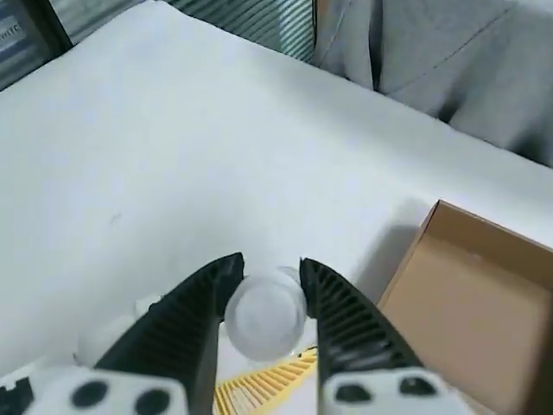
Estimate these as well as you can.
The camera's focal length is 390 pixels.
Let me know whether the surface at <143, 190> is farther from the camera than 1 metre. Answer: Nope.
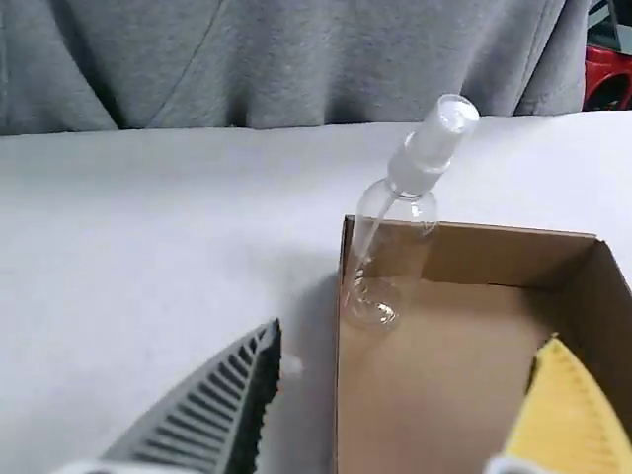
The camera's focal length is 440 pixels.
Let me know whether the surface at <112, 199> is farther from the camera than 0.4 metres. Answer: Nope.
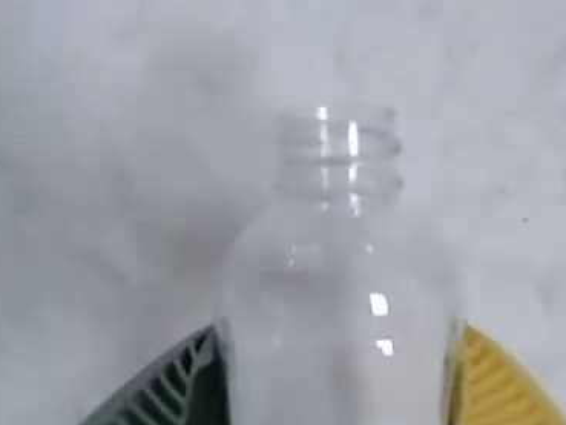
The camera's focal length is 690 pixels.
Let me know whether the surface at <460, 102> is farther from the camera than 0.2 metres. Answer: Nope.
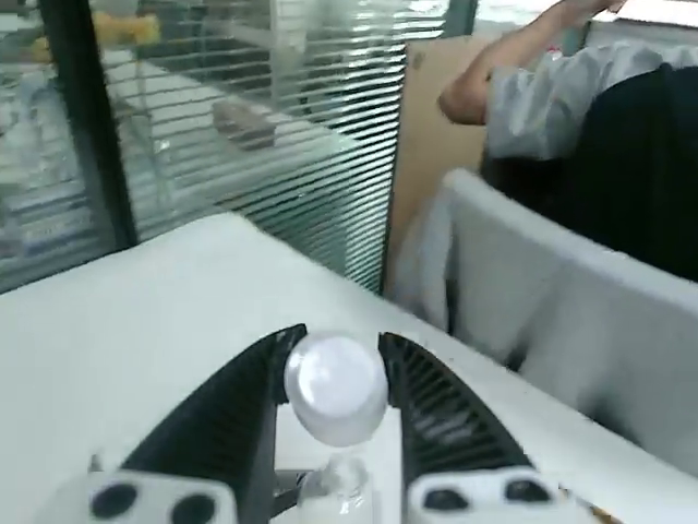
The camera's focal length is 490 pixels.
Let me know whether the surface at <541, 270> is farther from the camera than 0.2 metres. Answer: Yep.
